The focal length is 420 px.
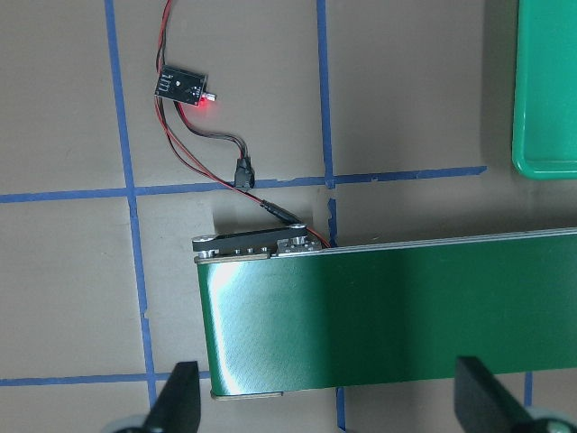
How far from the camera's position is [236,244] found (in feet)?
1.473

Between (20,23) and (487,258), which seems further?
(20,23)

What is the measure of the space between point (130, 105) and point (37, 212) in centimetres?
17.6

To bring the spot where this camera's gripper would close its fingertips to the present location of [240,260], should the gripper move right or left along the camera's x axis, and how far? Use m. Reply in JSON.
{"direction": "left", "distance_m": 0.065}

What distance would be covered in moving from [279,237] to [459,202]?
222 mm

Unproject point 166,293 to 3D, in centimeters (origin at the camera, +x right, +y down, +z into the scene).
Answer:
(-15.5, 9.4, 52.2)

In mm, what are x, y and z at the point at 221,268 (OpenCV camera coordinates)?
(-73, 52, 437)

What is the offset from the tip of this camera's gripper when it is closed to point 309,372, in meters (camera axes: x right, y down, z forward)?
(0.008, 0.109, 0.291)

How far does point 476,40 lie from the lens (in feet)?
1.561

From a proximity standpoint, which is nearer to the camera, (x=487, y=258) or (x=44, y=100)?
(x=487, y=258)

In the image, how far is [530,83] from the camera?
1.570 ft

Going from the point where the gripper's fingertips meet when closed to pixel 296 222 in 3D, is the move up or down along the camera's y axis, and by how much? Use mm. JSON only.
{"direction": "up", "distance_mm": 53}

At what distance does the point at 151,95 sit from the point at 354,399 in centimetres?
45.2

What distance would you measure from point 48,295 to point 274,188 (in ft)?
1.035

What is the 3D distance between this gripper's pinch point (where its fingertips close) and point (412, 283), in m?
0.300

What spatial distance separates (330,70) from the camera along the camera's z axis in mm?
482

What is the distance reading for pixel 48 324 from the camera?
0.530 m

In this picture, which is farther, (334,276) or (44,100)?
(44,100)

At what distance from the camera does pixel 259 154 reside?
497 millimetres

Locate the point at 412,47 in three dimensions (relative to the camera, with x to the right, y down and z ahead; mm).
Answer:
(139, -195, 478)

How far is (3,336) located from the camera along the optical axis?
0.533 m

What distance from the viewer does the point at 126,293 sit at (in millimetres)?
523

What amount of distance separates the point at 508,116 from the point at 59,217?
21.60 inches

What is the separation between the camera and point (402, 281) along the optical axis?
17.20 inches

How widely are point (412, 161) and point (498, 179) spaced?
10.5 cm
